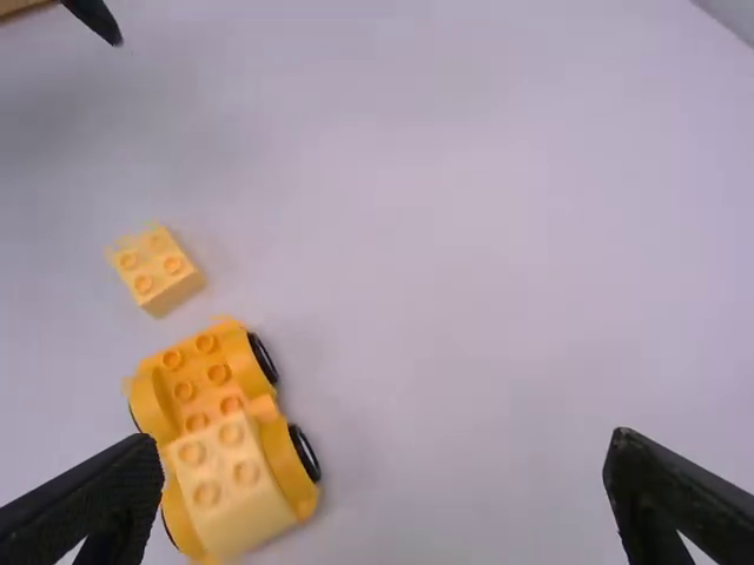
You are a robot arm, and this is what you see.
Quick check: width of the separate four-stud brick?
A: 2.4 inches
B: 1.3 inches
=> B
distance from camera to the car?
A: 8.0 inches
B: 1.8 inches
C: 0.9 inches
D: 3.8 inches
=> A
